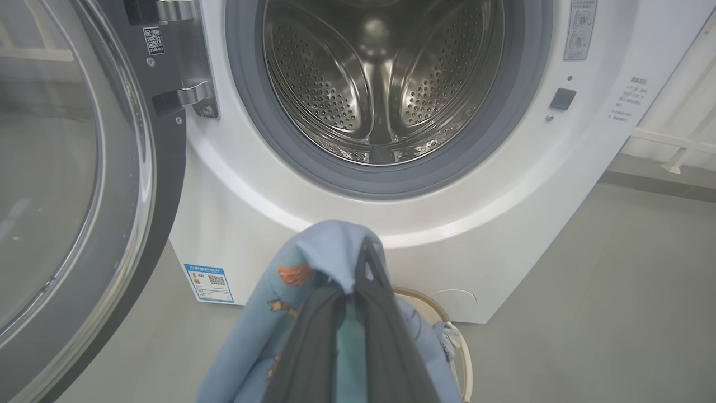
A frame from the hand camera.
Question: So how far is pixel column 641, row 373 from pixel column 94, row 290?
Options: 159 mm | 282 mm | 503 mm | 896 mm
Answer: 896 mm

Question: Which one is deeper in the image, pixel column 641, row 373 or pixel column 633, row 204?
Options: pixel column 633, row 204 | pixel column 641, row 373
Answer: pixel column 633, row 204

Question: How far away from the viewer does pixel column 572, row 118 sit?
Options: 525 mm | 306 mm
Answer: 306 mm

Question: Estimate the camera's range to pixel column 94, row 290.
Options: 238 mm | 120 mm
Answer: 238 mm

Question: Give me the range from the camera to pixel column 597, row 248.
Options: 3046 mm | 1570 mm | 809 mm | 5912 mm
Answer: 809 mm

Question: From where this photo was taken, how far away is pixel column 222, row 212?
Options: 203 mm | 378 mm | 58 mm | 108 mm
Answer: 378 mm

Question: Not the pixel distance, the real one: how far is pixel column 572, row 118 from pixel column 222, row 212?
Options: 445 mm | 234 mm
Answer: 445 mm

